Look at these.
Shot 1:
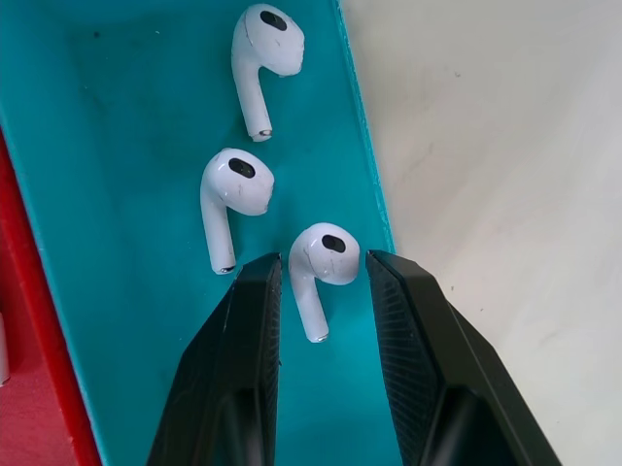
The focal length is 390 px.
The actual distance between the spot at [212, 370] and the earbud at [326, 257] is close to 4.9 centimeters.
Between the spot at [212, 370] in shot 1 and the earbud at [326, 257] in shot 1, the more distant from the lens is the earbud at [326, 257] in shot 1.
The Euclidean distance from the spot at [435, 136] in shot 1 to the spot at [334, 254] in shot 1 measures 5.3 centimeters.
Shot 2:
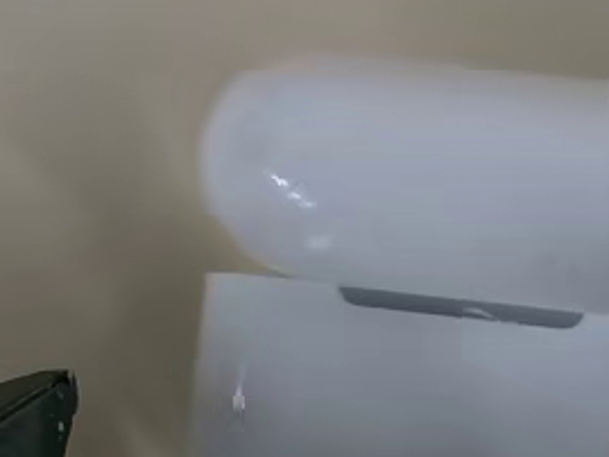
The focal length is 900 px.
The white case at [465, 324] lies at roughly 8.2 centimeters from the camera.
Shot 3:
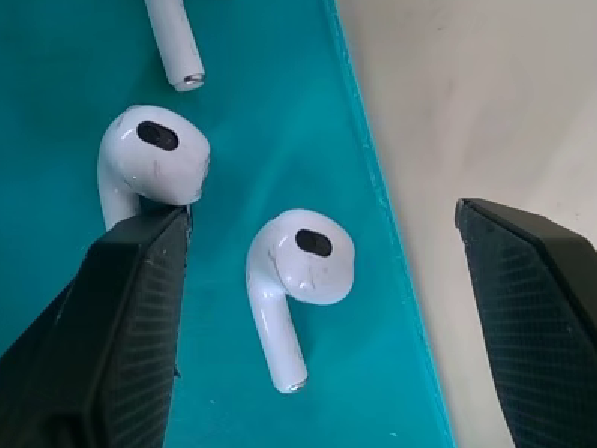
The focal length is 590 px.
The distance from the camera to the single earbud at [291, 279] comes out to 10.0 centimeters.
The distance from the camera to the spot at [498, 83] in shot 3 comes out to 12.4 centimeters.
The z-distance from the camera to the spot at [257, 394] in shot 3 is 11.9 centimeters.
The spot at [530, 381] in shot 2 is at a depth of 8.2 centimeters.
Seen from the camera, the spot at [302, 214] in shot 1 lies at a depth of 12.4 centimeters.
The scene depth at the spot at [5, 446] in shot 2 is 7.6 centimeters.
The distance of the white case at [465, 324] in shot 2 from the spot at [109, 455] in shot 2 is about 4.0 centimeters.
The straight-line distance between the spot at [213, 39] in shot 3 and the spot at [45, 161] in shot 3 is 3.8 centimeters.
